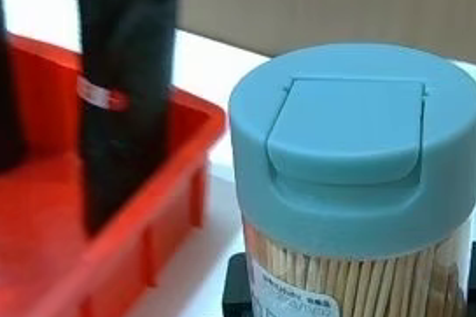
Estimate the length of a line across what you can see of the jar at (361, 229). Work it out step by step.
Real size: about 3.8 cm
Edges: (246, 237), (469, 223)
Apparent size = sqrt((469 - 246)^2 + (237 - 223)^2) = 223 px
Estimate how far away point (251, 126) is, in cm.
10.9
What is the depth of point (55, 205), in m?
0.384
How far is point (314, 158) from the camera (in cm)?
10.2
